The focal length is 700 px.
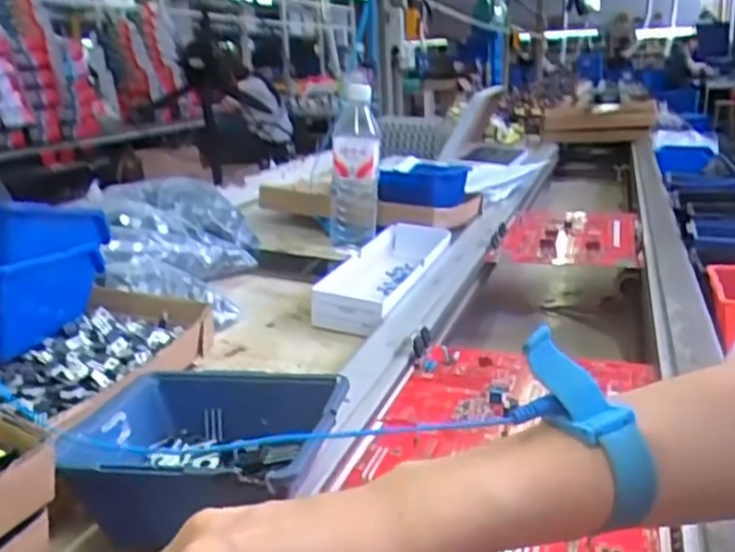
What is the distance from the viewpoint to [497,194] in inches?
49.51

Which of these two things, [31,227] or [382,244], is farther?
[382,244]

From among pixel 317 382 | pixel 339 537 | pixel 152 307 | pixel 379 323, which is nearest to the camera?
pixel 339 537

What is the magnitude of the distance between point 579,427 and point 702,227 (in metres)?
0.755

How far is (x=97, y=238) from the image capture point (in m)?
0.539

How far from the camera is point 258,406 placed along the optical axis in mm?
444

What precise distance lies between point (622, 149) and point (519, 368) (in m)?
1.742

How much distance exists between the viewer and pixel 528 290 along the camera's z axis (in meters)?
1.085

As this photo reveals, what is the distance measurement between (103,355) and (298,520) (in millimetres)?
261

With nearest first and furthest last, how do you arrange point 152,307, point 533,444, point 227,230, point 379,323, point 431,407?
point 533,444 < point 431,407 < point 152,307 < point 379,323 < point 227,230

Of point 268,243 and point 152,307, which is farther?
point 268,243

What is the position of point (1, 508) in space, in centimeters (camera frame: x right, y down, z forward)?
(-15.3, 9.7, 29.2)

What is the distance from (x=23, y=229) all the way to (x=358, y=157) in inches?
21.26

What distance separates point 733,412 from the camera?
0.287 m

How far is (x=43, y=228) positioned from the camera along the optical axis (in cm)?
46.8

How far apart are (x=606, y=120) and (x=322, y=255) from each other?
4.341ft

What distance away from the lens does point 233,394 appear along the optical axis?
1.460ft

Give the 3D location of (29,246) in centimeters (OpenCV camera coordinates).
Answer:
(-22.2, -1.9, 45.9)

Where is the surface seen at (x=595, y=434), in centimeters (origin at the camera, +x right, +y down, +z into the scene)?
(9.0, 6.3, 27.7)

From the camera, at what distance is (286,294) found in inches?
32.00

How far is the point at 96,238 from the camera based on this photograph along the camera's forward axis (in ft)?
1.768

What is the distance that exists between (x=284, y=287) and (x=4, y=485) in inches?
21.93

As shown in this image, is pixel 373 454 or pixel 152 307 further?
pixel 152 307
